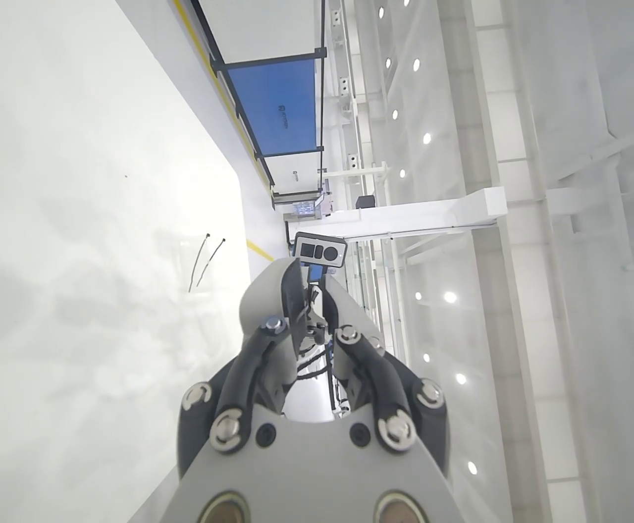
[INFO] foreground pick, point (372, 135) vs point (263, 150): Point (263, 150)
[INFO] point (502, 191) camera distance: 2.61 metres
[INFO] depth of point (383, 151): 5.20 metres
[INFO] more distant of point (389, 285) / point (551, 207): Point (389, 285)
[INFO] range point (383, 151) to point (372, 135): 0.44 metres
